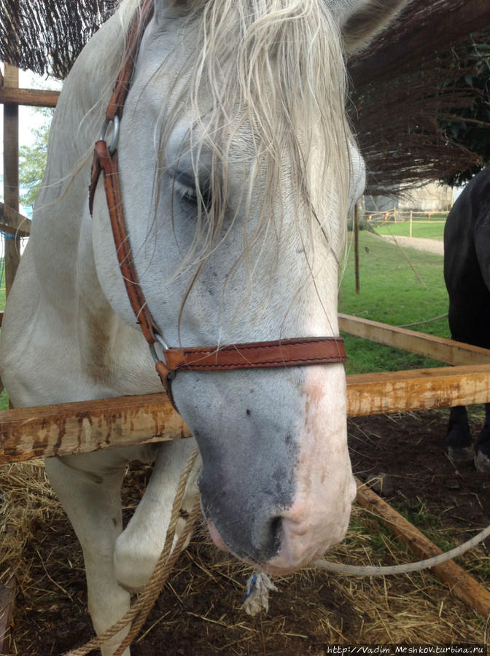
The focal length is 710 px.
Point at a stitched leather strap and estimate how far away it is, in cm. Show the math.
Pixel: (121, 235)
Endpoints: (98, 142), (149, 343)
Span in the image = √((149 - 98)² + (343 - 142)²) = 207 px
Physical span ≈ 24.5 cm
Distance from the camera = focal length · physical span / span in the image = 710 · 24.5 / 207 = 84.0 cm
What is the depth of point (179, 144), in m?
0.78
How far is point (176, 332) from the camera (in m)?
0.81
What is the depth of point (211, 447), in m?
0.77
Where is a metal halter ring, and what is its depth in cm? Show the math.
Pixel: (114, 133)
Endpoints: (111, 154), (116, 114)
Span in the image = √((116 - 111)² + (154 - 114)²) = 40 px
Physical span ≈ 4.9 cm
Distance from the camera = focal length · physical span / span in the image = 710 · 4.9 / 40 = 87.0 cm
